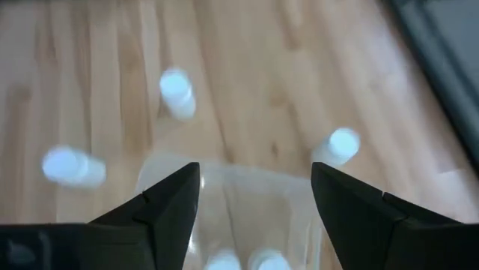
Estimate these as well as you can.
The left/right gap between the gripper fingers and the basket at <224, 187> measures 1.2 in left.
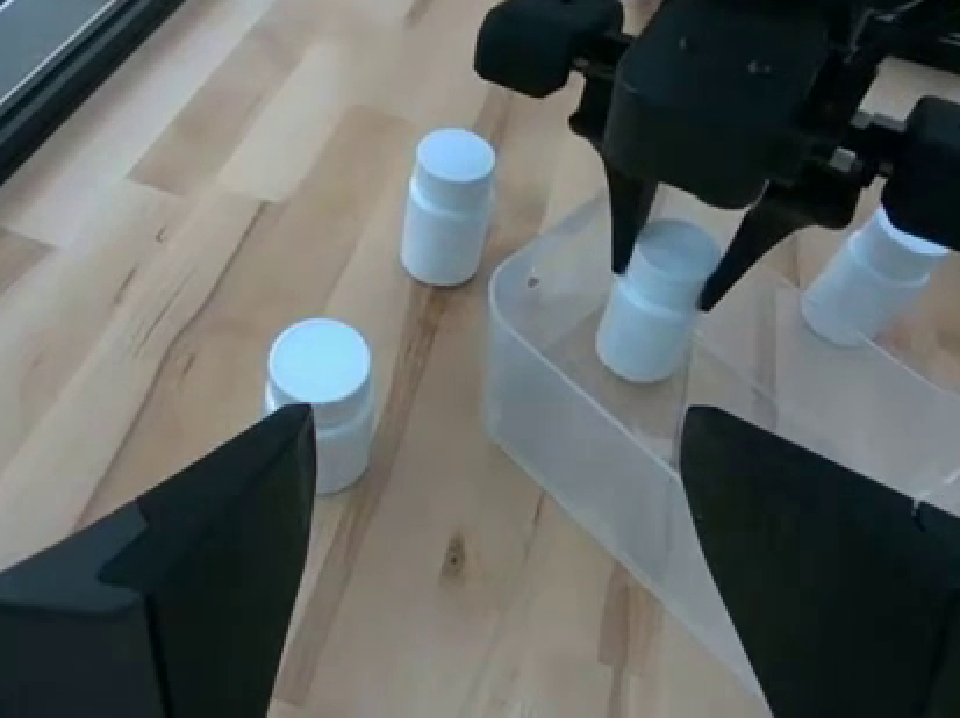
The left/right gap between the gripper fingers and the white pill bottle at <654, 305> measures 3.5 in right.
